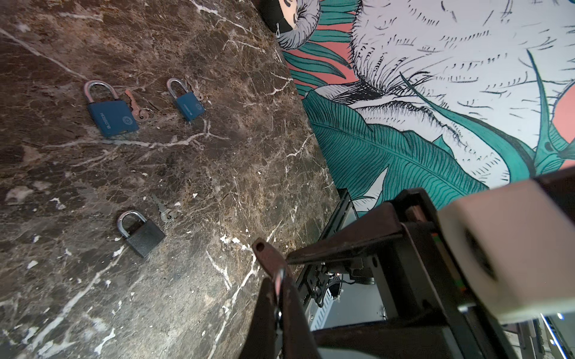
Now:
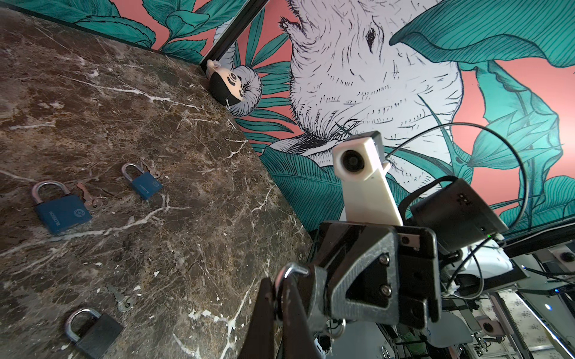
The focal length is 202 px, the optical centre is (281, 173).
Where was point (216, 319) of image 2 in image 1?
[243, 247]
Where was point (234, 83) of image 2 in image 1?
[289, 3]
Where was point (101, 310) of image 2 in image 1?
[147, 216]
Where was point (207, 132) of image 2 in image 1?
[252, 60]
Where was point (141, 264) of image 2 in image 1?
[181, 183]
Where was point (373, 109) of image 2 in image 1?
[454, 62]
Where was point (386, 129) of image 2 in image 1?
[463, 91]
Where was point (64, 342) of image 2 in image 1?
[117, 235]
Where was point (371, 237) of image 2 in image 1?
moved
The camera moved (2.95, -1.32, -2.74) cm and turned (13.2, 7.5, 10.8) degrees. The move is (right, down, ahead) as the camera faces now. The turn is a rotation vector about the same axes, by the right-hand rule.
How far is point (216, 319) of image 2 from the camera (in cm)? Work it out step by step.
In image 1: (243, 247)
Lens distortion: small, but non-square pixels can throw off triangulation
Estimated depth ≈ 33.1 cm
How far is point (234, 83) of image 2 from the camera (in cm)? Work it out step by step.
In image 1: (289, 3)
Lens distortion: small, but non-square pixels can throw off triangulation
Estimated depth ≈ 64.4 cm
